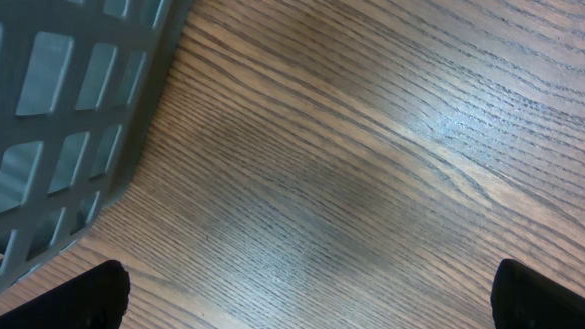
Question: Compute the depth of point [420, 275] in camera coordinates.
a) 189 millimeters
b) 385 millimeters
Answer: a)

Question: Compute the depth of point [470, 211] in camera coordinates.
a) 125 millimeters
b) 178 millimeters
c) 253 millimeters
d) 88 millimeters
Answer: b)

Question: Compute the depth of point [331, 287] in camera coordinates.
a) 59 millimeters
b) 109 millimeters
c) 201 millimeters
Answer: c)

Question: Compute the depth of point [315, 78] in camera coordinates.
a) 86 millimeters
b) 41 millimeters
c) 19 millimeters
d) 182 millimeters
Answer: d)

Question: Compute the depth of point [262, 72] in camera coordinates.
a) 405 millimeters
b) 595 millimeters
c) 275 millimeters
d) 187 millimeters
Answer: d)

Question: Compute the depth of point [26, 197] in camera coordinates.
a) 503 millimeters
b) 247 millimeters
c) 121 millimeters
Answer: c)

